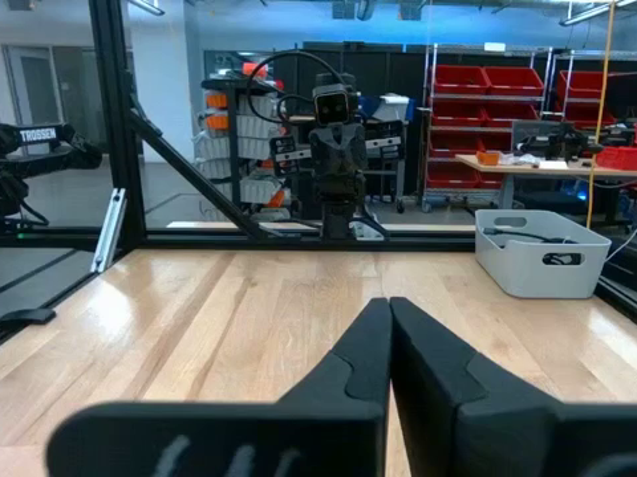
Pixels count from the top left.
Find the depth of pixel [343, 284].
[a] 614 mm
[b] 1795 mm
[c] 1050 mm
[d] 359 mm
a
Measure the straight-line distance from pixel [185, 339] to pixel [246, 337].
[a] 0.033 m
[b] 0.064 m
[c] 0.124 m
b
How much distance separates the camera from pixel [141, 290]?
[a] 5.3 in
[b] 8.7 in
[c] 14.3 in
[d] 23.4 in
d
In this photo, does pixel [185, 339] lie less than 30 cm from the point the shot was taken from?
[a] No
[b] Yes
a
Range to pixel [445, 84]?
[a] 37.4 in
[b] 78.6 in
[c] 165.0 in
c
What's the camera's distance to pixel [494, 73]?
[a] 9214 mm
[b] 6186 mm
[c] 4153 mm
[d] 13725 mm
c
